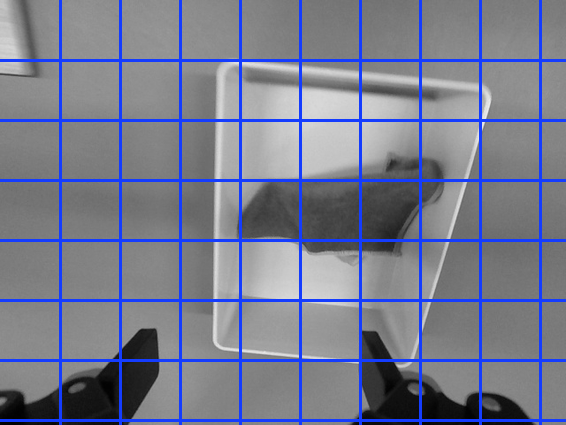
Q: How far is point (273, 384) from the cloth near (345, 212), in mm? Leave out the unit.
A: 329
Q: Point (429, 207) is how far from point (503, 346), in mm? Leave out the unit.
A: 290
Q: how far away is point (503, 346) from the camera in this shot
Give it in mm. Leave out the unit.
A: 517
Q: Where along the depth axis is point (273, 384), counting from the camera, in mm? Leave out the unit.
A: 564
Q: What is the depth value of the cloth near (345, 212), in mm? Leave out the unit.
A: 427
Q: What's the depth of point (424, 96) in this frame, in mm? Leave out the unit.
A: 390
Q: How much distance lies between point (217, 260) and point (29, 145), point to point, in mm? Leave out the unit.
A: 294
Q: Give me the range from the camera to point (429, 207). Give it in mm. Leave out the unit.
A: 402
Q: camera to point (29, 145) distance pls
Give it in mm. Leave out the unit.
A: 432
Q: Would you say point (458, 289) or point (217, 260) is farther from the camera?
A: point (458, 289)
